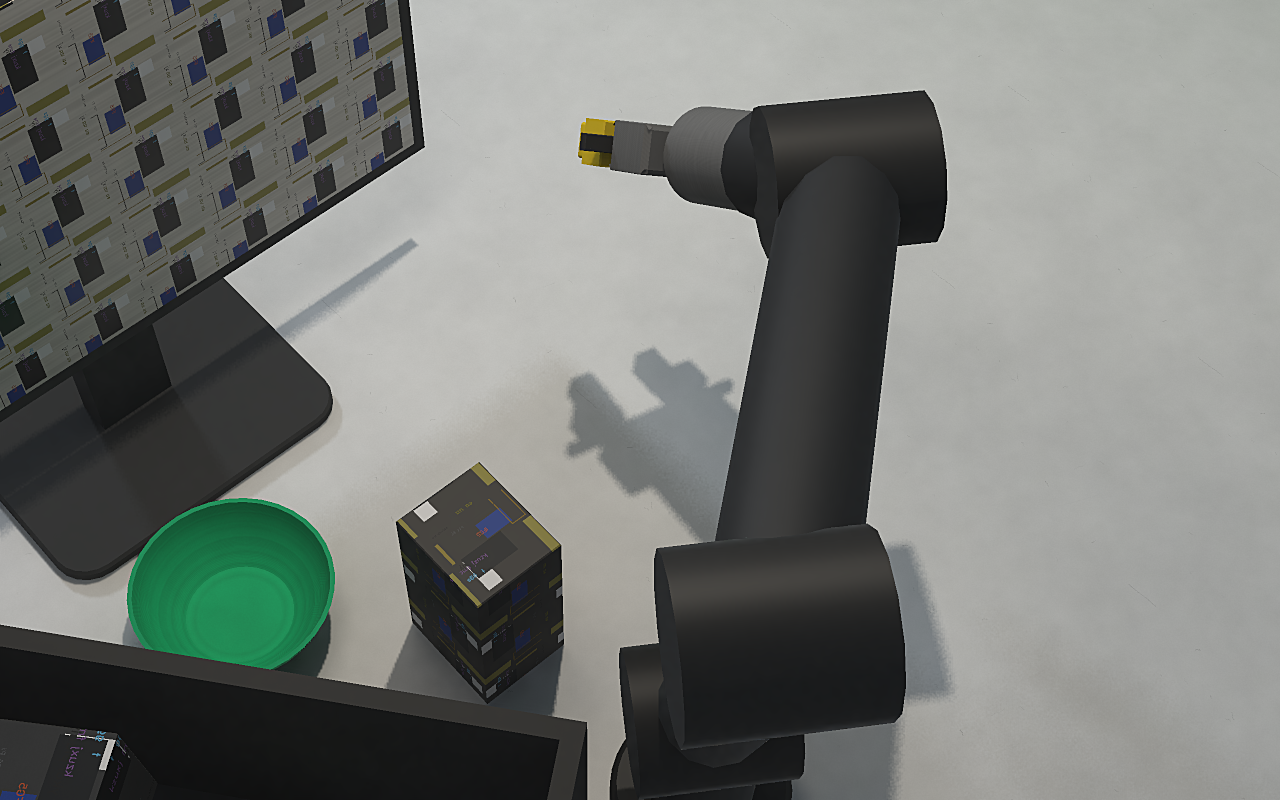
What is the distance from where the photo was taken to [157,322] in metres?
1.38

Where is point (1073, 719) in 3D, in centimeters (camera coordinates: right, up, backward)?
(27.5, -20.3, -123.7)

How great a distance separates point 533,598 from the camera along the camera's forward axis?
117.4 cm

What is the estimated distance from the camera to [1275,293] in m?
1.43

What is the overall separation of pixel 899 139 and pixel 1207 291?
49.8 centimetres

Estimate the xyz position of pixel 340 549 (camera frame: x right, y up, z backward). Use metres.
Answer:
(-0.199, -0.099, -1.295)

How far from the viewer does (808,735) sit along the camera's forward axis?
122.8 cm

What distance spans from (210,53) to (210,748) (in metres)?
0.41

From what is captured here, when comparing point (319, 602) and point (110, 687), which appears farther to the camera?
point (319, 602)

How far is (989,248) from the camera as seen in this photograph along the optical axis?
1448 millimetres

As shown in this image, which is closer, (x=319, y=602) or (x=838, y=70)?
(x=319, y=602)

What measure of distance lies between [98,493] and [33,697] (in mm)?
217

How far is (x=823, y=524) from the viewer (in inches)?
32.54

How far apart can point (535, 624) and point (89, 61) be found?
42.3cm

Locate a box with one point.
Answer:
[483,581]

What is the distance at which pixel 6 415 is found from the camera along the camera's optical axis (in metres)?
1.23

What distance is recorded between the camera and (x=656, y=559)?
2.702 feet

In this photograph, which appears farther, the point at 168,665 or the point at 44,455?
the point at 44,455
